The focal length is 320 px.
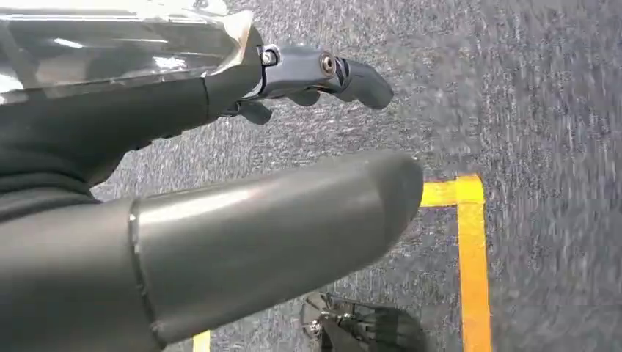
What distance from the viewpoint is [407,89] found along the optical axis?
0.519 metres

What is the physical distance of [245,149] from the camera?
1.961 ft

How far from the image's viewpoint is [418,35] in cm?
52.6

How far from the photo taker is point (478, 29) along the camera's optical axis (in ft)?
1.631

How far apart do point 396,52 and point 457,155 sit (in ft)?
0.668

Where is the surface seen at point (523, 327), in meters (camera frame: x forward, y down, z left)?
(0.426, 0.206, -0.284)

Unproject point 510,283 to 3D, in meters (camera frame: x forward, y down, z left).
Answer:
(0.438, 0.149, -0.273)

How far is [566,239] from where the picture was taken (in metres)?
0.426

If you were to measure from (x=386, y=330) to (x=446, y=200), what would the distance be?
0.212 meters

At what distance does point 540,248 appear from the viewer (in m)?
0.433

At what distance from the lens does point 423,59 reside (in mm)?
517

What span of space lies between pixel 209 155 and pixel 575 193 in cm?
60.5

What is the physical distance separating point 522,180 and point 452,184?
0.314 feet

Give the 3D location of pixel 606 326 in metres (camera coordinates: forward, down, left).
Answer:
(0.401, 0.192, -0.374)

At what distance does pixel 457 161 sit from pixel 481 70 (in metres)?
0.149

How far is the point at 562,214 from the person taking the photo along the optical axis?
16.95 inches

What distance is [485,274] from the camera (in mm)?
447

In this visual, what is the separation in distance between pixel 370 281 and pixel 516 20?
46.7 cm
